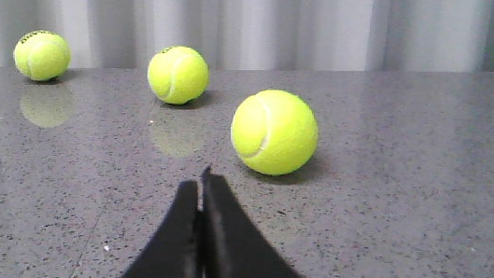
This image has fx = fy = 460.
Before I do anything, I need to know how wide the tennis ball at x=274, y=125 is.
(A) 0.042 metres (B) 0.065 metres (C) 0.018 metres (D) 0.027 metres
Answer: B
